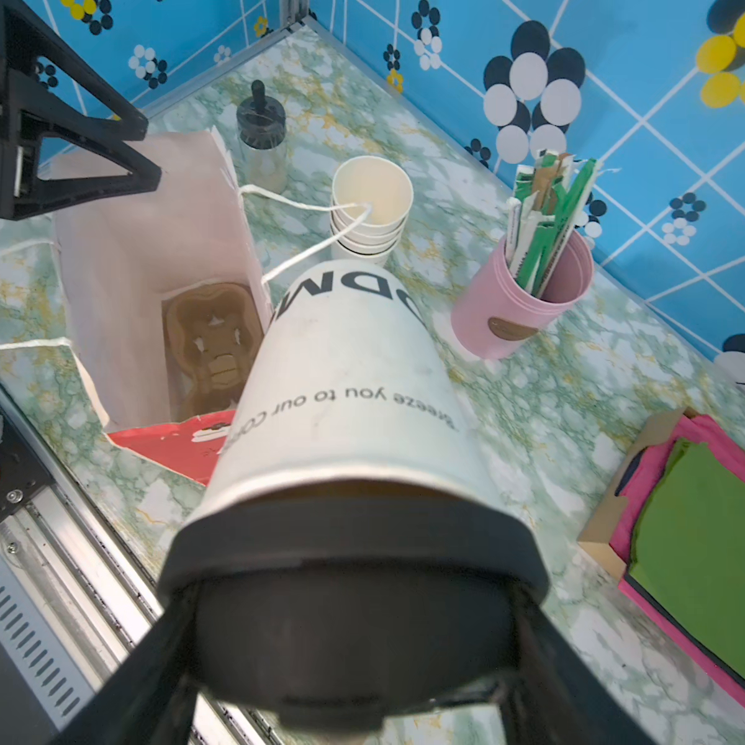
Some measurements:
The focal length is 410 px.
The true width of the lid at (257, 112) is 61mm.
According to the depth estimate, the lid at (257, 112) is 525mm from the camera.
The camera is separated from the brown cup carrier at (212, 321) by 531mm.
